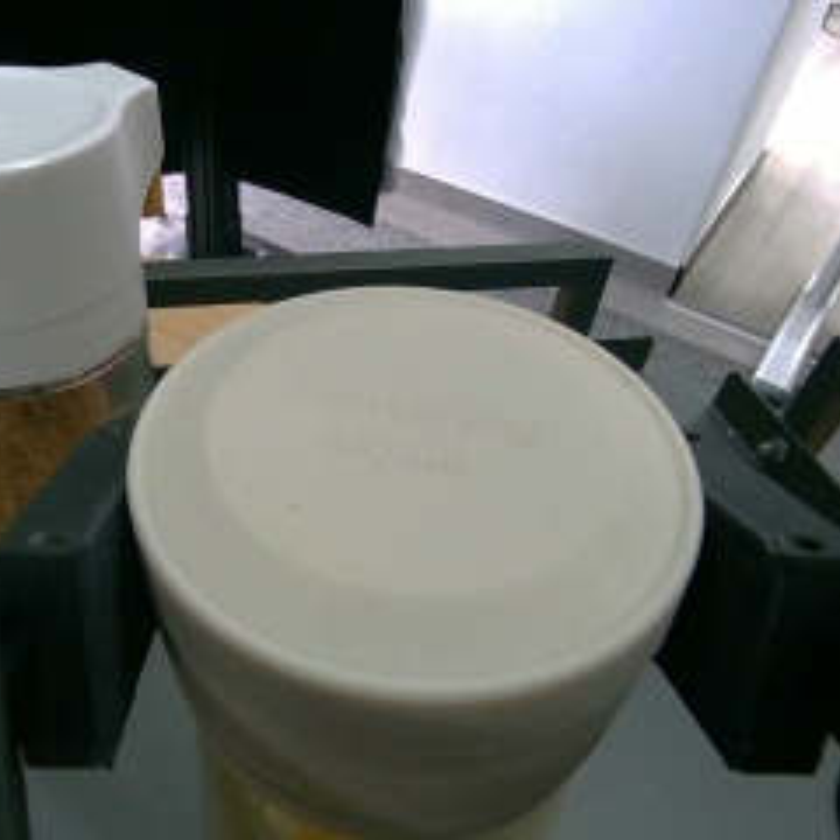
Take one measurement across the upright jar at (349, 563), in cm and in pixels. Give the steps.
Physical span ~ 4.7 cm
Edge pixels: (148, 563), (694, 563)
Span in the image = 694 - 148 = 546 px
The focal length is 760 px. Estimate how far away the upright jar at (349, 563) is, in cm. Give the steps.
Distance from the camera = focal length * physical span / span in the image = 760 * 4.7 / 546 = 6.5 cm
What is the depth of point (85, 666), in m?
0.068
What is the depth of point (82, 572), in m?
0.066
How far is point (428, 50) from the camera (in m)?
1.785
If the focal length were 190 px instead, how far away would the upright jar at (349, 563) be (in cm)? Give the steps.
Distance from the camera = focal length * physical span / span in the image = 190 * 4.7 / 546 = 1.6 cm
